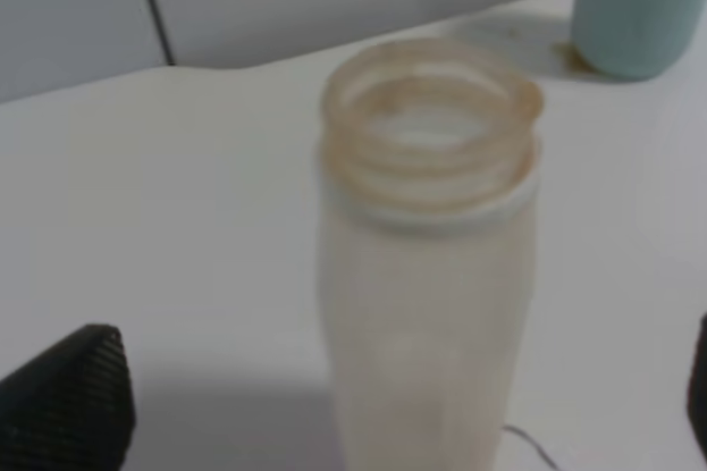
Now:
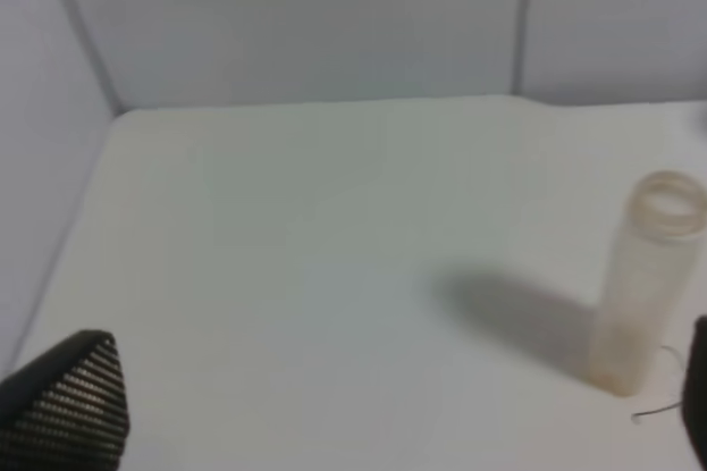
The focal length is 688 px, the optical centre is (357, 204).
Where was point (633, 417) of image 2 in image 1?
out of view
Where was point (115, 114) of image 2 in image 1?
out of view
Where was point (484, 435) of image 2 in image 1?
out of view
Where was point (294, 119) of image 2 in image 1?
out of view
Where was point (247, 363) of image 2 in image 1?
out of view
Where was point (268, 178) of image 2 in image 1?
out of view
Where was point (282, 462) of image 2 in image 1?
out of view
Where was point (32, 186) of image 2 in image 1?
out of view
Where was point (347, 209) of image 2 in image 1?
out of view
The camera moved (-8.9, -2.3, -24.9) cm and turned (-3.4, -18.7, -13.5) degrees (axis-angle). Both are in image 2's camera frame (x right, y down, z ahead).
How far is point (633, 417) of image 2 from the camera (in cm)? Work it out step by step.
Same point in image 1: out of view, so can't triangulate
Depth ≈ 40.4 cm
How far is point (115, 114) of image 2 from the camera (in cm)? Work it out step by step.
Same point in image 1: out of view, so can't triangulate
Depth ≈ 66.9 cm
